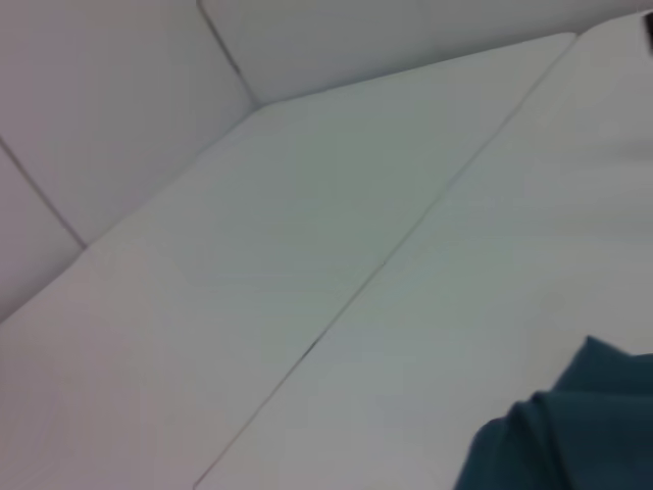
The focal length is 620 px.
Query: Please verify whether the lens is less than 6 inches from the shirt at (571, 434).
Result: nope
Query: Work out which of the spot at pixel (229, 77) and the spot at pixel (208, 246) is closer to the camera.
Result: the spot at pixel (208, 246)
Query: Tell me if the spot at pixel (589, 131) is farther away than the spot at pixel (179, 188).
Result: nope
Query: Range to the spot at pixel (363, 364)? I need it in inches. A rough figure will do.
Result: 15 inches
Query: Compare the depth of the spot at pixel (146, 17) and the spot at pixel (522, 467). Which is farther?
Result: the spot at pixel (146, 17)
